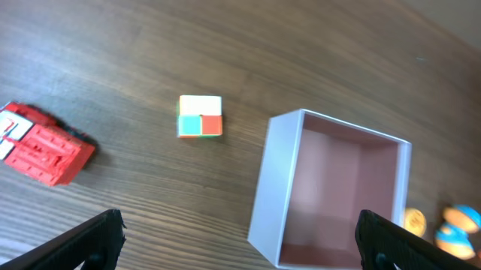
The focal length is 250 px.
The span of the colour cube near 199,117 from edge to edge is 0.052 m.
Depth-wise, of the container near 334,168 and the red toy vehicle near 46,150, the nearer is the red toy vehicle.
